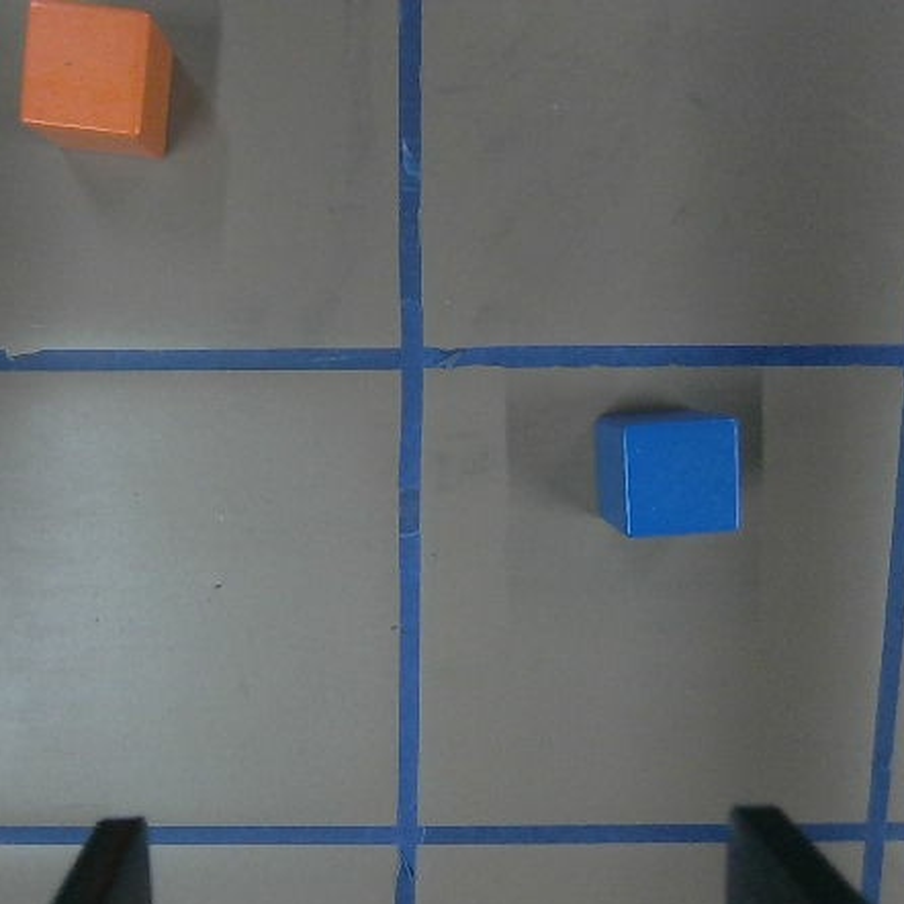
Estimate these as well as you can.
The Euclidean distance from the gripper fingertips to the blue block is 27.9 centimeters.
